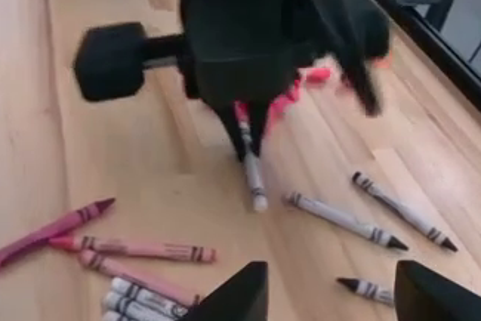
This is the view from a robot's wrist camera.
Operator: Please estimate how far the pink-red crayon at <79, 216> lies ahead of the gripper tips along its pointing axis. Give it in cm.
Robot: Estimated 16.2 centimetres.
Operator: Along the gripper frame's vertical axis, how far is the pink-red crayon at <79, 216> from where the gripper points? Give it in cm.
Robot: Shift 5.5 centimetres down.
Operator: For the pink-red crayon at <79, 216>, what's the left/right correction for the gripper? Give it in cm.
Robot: It's 13.6 centimetres left.
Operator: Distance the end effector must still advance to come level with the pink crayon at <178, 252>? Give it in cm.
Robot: 15.5 centimetres from the fingertips.
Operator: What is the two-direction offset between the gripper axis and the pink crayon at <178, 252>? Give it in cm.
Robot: Go 7.8 centimetres left and 7.5 centimetres down.
